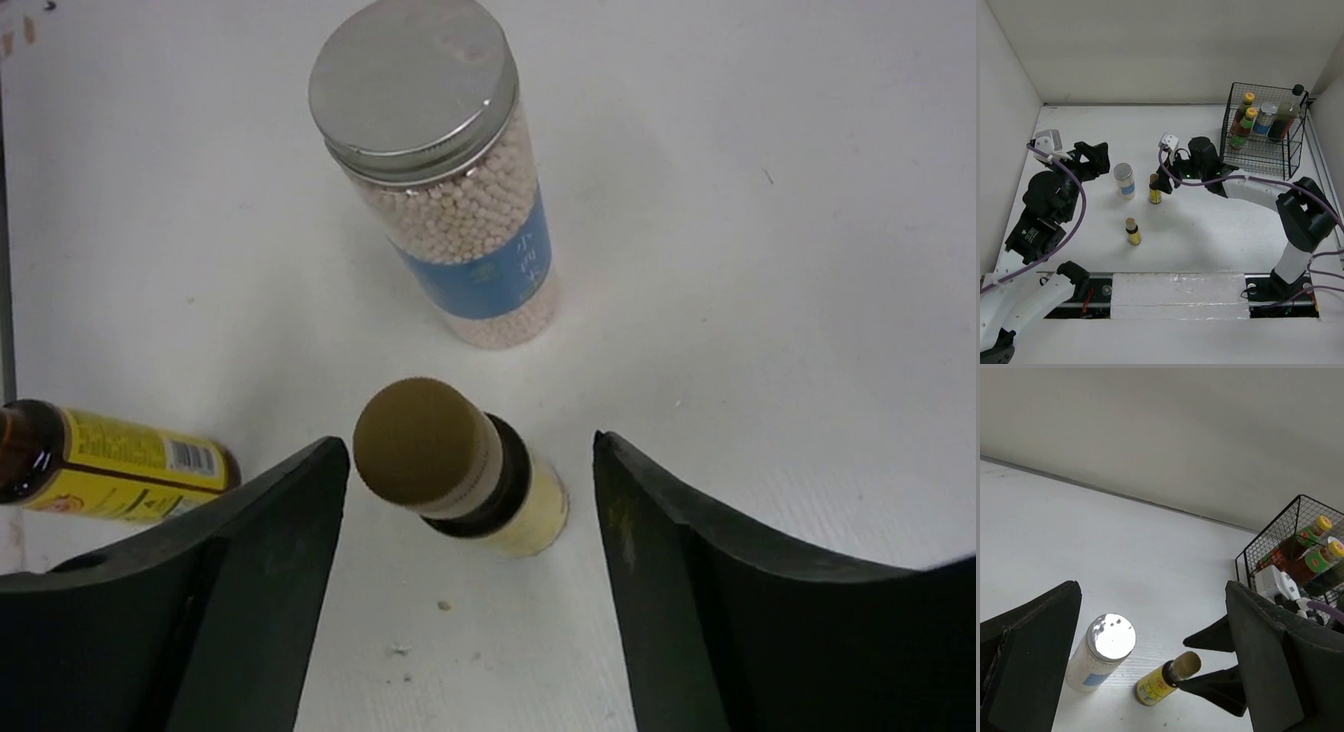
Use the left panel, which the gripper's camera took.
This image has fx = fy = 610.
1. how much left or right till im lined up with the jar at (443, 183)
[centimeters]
left 0.8 centimeters
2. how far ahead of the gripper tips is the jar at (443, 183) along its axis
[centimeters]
6.5 centimeters
